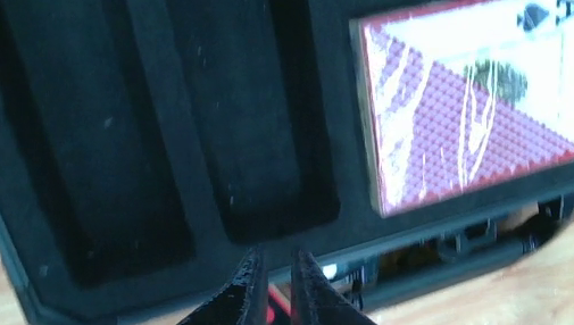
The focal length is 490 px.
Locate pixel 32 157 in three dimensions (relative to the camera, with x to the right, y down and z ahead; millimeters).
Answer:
(-77, -1, 148)

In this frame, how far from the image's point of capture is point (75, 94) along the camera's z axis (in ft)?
0.53

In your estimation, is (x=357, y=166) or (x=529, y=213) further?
(x=529, y=213)

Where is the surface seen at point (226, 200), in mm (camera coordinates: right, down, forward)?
(-22, 14, 180)

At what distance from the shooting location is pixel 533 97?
172 mm

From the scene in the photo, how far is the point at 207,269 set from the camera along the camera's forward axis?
0.17 m

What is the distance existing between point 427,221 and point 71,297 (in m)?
0.13

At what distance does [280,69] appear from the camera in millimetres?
175

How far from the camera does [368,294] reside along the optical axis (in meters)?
0.22

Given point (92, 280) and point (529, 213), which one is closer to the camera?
point (92, 280)

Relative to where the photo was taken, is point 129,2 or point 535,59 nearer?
point 129,2

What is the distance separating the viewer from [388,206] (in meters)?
0.17

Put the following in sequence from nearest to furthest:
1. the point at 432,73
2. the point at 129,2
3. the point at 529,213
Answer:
1. the point at 129,2
2. the point at 432,73
3. the point at 529,213

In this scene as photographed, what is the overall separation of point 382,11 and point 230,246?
0.295 feet

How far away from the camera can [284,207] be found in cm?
18.5

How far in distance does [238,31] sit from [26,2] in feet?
0.21

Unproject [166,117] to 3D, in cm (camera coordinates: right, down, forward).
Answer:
(-3.6, -1.3, 14.9)

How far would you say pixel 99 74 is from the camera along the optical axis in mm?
161

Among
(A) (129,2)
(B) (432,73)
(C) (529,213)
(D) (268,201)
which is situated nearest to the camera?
(A) (129,2)

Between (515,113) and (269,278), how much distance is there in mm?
104

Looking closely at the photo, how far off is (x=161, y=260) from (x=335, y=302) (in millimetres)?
87

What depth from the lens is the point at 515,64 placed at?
16.7 cm

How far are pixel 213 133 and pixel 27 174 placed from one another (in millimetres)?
61
